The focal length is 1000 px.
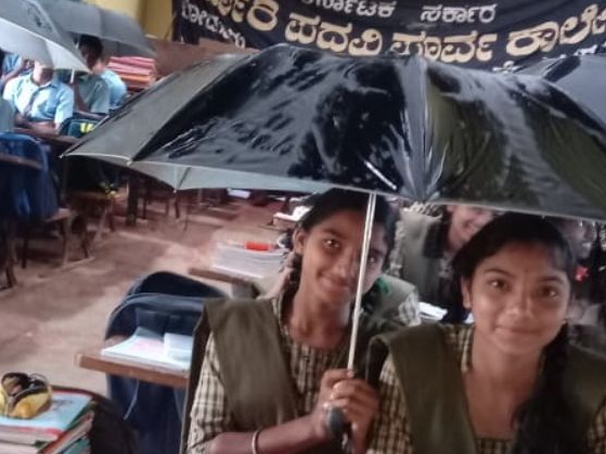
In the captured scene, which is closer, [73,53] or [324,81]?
[324,81]

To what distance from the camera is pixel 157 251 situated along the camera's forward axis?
24.8 ft

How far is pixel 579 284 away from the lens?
2.85 metres

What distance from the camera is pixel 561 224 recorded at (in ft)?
6.67

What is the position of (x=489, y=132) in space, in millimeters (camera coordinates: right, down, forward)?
(271, -138, 1510)

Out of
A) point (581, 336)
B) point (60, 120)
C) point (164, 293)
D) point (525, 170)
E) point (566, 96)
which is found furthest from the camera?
point (60, 120)

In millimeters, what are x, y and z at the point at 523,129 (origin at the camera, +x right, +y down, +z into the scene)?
(325, -146, 1542)

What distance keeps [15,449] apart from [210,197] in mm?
9159

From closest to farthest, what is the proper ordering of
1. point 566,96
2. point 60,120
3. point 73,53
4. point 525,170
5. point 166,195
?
point 525,170, point 566,96, point 73,53, point 60,120, point 166,195

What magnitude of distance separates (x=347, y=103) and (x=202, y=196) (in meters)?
8.88

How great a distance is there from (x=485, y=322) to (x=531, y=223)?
0.60 ft

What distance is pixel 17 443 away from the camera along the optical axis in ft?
5.01

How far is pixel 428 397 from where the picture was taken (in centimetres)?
174

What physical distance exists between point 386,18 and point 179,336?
925 centimetres

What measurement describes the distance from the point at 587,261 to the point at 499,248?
1.36 metres

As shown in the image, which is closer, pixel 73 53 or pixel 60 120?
pixel 73 53

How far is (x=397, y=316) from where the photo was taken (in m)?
2.37

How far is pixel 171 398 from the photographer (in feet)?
8.59

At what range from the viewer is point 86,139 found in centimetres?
174

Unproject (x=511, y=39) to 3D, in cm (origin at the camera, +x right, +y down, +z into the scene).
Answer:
(222, -202, 1113)

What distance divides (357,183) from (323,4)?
10.2 metres

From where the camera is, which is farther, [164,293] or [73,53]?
[73,53]

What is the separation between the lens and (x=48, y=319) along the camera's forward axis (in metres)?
5.31
